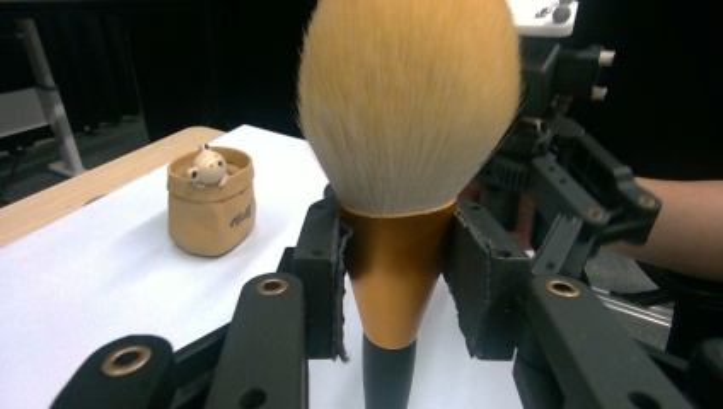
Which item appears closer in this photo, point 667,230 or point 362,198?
point 362,198

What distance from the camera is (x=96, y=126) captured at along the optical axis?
1.974m

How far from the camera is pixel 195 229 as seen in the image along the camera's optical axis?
0.326 m

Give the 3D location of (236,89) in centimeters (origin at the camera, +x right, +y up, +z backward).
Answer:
(-48.5, 44.6, -142.6)

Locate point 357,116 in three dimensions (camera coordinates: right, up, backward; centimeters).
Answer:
(-0.1, 1.6, -6.5)

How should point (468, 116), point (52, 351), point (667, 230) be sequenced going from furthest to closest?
point (667, 230) → point (52, 351) → point (468, 116)

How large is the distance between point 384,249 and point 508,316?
3.1cm

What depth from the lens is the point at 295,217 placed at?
41.1 cm

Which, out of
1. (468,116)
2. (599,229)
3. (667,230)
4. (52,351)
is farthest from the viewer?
(667,230)

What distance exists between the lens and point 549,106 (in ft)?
0.597

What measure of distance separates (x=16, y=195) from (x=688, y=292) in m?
2.048

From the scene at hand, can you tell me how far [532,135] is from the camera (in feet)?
0.593

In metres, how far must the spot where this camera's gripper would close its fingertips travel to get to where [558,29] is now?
0.136

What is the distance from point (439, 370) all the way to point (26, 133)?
221.0cm

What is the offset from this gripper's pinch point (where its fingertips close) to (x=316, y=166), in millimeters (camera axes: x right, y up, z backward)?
(-73, 61, -402)

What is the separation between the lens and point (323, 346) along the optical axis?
8.0 cm

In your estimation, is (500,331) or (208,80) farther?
(208,80)

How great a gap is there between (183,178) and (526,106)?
265 millimetres

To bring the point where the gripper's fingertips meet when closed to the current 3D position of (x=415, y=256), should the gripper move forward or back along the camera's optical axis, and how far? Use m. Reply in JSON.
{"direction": "back", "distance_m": 0.025}

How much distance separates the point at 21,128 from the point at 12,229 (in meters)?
1.484

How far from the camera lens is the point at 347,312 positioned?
306 millimetres

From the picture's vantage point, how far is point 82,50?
1.776 meters

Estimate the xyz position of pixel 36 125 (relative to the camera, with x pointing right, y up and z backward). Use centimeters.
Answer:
(-131.5, 32.2, -148.5)

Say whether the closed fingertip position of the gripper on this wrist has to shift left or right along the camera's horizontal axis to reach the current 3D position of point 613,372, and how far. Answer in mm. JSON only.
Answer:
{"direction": "right", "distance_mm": 19}

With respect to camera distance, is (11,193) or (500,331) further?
(11,193)

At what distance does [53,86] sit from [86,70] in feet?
1.509

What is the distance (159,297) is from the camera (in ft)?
0.985
